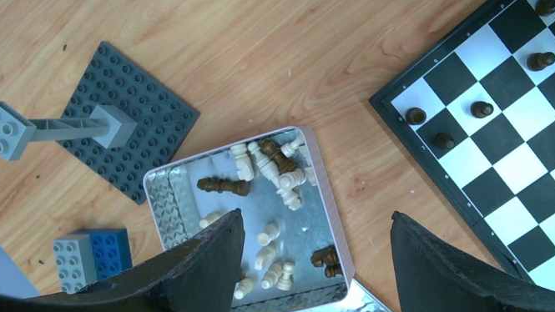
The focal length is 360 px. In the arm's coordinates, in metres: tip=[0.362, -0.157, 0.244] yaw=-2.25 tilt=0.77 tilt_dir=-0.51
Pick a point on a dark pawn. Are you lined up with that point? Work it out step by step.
Dark pawn: at (541, 60)
Going straight down, the gripper lands at: (352, 163)
Gap right in the picture ~ 0.158 m
Gap up in the picture ~ 0.094 m
Picture right, in the arm's axes = (cos(yaw), sin(yaw)) = (cos(-2.25), sin(-2.25)) = (-0.628, -0.778)
Picture up, in the arm's axes = (-sin(yaw), cos(yaw)) = (0.778, -0.628)
Move = gap right * picture right + gap up * picture up = 0.158 * (-0.628, -0.778) + 0.094 * (0.778, -0.628) = (-0.026, -0.182) m
Goal = tip + move = (0.362, -0.157) + (-0.026, -0.182) = (0.336, -0.339) m
Distance to move = sqrt((-0.026)**2 + (-0.182)**2) = 0.184 m
Lined up (within 0.02 m)? 0.184 >= 0.02, so no
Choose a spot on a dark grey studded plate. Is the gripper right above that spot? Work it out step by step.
Dark grey studded plate: at (115, 84)
Going straight down, the gripper lands at: (352, 163)
Gap right in the picture ~ -0.252 m
Gap up in the picture ~ 0.080 m
Picture right, in the arm's axes = (cos(yaw), sin(yaw)) = (cos(-2.25), sin(-2.25)) = (-0.628, -0.778)
Picture up, in the arm's axes = (-sin(yaw), cos(yaw)) = (0.778, -0.628)
Move = gap right * picture right + gap up * picture up = -0.252 * (-0.628, -0.778) + 0.080 * (0.778, -0.628) = (0.220, 0.146) m
Goal = tip + move = (0.362, -0.157) + (0.220, 0.146) = (0.582, -0.011) m
Distance to move = sqrt(0.220**2 + 0.146**2) = 0.264 m
Lined up (within 0.02 m)? 0.264 >= 0.02, so no
